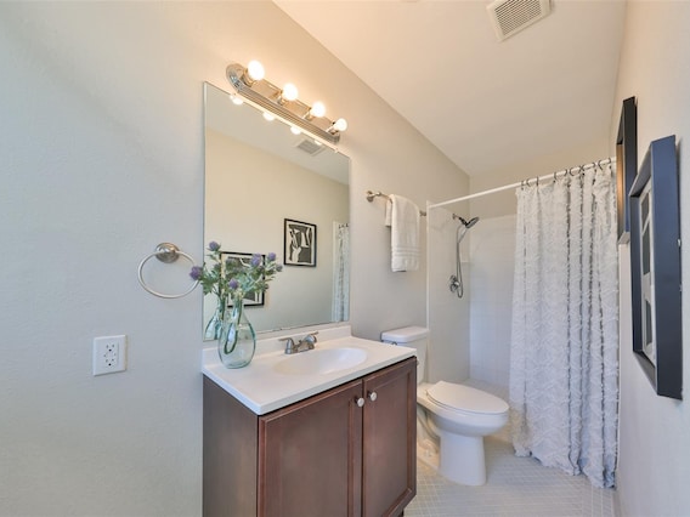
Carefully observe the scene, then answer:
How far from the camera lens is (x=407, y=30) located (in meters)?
1.47

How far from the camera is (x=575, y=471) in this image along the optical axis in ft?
5.26

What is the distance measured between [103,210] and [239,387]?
71cm

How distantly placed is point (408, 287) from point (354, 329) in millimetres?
665

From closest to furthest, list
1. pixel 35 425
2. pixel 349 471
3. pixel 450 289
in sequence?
pixel 35 425 < pixel 349 471 < pixel 450 289

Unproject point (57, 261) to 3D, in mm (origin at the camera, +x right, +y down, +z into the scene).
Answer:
(-823, 8, 852)

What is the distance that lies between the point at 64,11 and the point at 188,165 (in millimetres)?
502

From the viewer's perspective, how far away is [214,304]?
3.75 ft

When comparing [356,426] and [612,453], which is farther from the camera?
[612,453]

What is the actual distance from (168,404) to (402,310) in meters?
1.49

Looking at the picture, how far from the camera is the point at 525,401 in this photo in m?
1.81

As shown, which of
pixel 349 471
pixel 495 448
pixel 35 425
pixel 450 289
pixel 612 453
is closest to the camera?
pixel 35 425

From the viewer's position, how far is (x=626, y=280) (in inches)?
48.5

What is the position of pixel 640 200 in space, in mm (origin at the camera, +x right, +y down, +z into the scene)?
(897, -175, 801)

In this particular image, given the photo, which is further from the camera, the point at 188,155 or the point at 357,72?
the point at 357,72

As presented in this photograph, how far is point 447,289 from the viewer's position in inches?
103

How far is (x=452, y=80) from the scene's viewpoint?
1.77 m

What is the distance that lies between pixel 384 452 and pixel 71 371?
1.13m

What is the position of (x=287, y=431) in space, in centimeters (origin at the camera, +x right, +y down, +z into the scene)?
(-17, 52, 86)

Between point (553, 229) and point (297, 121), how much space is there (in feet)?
5.57

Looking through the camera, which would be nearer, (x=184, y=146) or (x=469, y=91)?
(x=184, y=146)

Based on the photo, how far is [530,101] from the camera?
1893 mm

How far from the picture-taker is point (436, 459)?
177 centimetres
